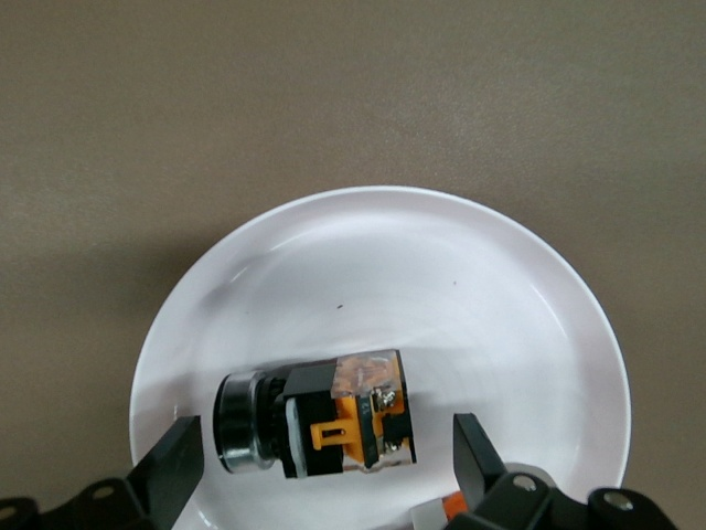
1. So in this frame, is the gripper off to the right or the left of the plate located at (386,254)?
left
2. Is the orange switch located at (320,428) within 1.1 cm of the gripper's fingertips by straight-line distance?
No.
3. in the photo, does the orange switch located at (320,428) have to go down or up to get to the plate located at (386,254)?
up
